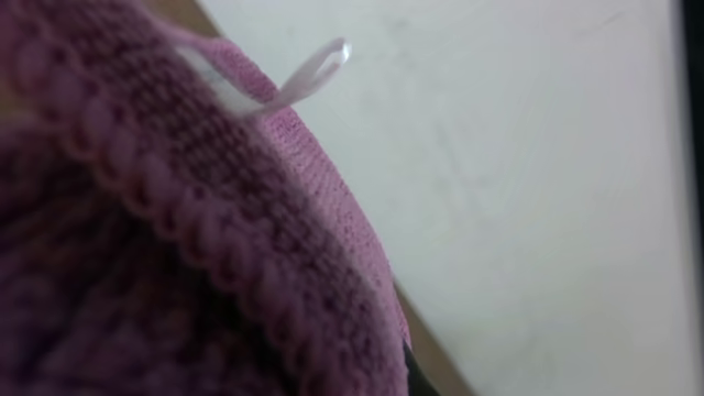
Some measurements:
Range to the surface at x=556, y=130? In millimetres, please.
387 mm

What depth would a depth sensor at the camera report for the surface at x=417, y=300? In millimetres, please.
582 mm

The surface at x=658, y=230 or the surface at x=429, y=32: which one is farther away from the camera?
the surface at x=658, y=230

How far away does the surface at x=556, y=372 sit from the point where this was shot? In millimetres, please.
635 mm

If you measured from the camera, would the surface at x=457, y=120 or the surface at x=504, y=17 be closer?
the surface at x=504, y=17

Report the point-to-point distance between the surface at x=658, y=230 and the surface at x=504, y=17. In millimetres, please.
330 mm

